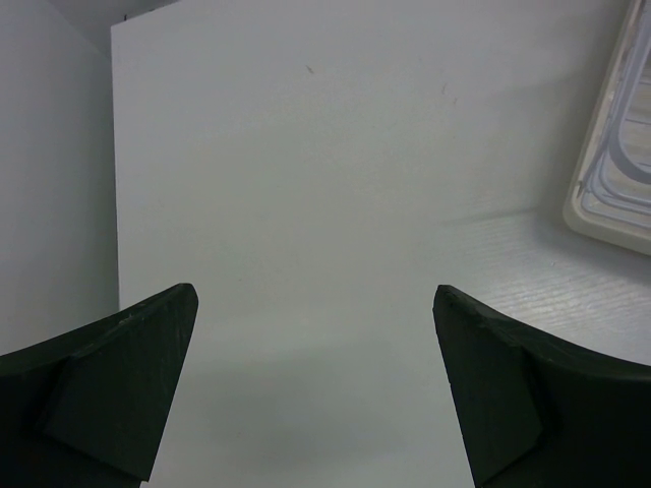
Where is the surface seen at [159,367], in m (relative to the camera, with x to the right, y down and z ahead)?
(-0.051, 0.036, 0.119)

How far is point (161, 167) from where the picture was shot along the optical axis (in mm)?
413

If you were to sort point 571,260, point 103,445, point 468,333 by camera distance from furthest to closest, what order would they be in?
point 571,260
point 468,333
point 103,445

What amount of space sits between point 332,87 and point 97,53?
0.418 m

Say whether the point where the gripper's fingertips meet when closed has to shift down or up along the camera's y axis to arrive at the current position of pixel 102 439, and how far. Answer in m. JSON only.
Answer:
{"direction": "down", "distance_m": 0.027}

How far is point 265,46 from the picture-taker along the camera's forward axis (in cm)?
41.7

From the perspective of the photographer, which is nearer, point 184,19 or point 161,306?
point 161,306

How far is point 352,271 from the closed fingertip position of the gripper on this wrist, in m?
0.192

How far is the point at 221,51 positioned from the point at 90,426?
43.3cm

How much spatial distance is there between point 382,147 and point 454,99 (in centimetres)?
7.7

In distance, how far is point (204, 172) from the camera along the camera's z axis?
15.68 inches

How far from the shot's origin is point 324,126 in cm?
37.9

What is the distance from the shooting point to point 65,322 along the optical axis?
1.422 feet

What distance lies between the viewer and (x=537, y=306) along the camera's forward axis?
0.985 ft

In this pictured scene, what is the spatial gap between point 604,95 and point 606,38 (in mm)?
92

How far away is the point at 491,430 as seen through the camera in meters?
0.098

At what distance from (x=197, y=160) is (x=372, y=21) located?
0.224 m

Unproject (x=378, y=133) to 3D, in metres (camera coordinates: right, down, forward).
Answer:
(0.046, -0.106, 0.364)

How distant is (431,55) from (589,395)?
375 mm

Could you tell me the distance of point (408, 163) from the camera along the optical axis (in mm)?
351

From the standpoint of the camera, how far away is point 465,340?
117mm

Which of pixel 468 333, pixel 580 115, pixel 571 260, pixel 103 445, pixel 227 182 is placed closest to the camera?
pixel 103 445

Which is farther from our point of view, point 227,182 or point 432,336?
point 227,182

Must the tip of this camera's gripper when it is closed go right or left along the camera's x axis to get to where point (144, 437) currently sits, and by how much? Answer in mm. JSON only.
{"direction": "left", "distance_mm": 45}

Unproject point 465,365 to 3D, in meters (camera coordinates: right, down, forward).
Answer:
(0.040, 0.034, 0.116)

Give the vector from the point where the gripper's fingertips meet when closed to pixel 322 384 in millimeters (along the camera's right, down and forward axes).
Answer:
(1, 94, 174)
